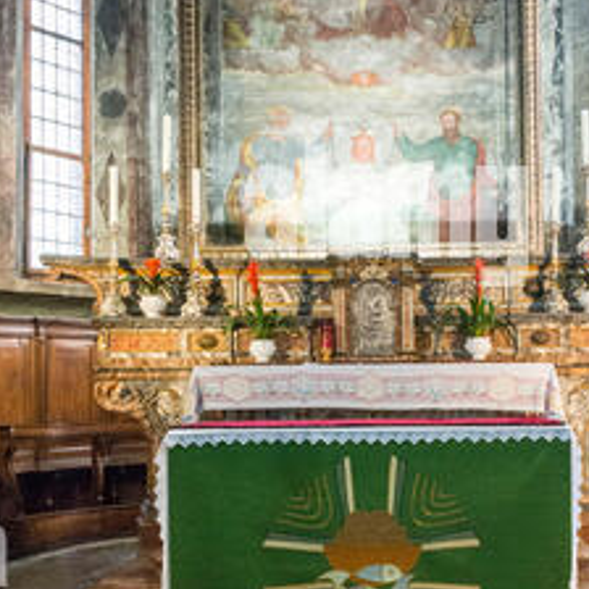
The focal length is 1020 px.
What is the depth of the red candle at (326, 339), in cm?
687.9
